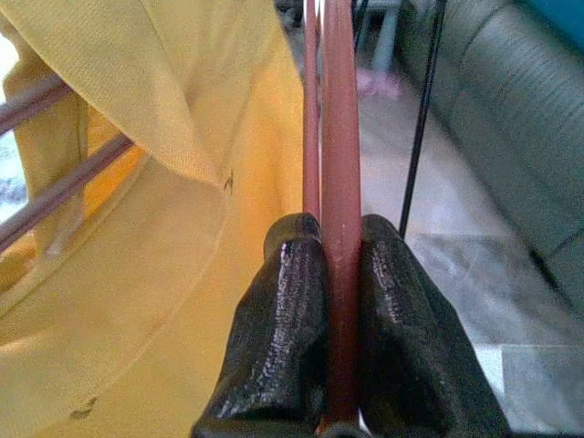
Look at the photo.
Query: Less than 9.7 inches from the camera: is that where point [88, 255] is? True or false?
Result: True.
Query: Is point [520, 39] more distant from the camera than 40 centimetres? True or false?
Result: True.
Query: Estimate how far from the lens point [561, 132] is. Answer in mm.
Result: 782 millimetres.
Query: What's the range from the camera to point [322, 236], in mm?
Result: 79 millimetres.
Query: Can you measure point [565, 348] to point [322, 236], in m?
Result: 1.045 metres.
